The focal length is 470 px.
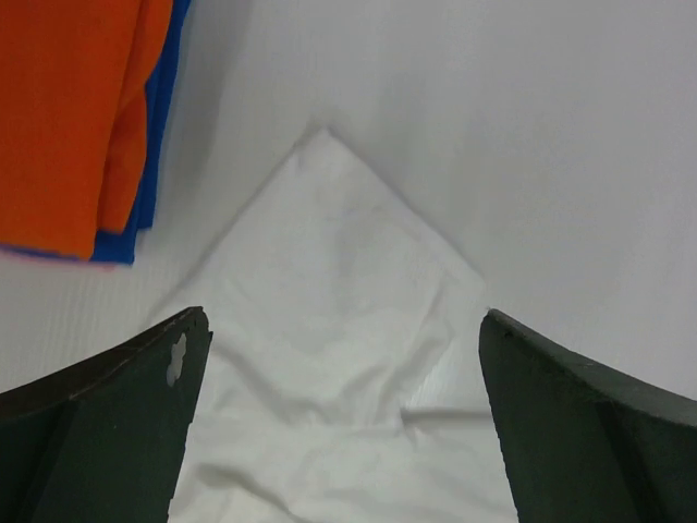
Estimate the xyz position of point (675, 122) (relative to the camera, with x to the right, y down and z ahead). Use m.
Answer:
(0.229, -0.097, 0.330)

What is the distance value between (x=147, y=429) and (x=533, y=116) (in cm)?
29.7

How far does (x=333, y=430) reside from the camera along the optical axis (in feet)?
1.03

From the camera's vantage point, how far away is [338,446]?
0.32 metres

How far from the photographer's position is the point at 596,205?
0.33 meters

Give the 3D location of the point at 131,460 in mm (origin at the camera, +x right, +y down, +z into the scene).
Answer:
(-45, 41, 96)

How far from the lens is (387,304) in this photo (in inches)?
12.15

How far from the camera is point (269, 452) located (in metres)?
0.31

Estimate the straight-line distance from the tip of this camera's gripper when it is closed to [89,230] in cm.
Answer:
13.1

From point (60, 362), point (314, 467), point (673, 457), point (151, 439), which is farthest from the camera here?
point (314, 467)

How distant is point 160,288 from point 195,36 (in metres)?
0.15

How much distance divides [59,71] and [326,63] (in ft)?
0.48

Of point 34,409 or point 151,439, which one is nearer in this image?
point 34,409

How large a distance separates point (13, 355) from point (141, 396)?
0.762 ft

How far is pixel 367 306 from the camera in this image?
0.31 m

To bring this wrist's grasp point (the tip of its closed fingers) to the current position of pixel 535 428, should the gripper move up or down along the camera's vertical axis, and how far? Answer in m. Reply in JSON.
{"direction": "down", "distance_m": 0.018}

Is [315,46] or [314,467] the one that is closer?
[315,46]

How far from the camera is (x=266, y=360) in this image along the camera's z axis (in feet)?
0.98

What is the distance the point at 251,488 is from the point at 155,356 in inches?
9.37

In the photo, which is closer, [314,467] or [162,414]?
[162,414]

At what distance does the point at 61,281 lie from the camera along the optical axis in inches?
10.71

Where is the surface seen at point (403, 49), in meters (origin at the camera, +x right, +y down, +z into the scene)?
(0.034, -0.131, 0.290)

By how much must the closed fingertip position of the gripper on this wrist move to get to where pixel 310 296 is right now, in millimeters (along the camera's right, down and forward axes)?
(-21, 3, 150)

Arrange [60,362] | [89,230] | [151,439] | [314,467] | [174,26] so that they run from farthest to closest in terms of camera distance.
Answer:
[314,467] → [60,362] → [174,26] → [89,230] → [151,439]

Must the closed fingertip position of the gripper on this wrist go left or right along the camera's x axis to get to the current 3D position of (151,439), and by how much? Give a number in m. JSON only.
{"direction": "left", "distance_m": 0.042}

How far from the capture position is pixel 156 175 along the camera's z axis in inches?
10.22

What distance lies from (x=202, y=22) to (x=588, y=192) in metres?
0.27
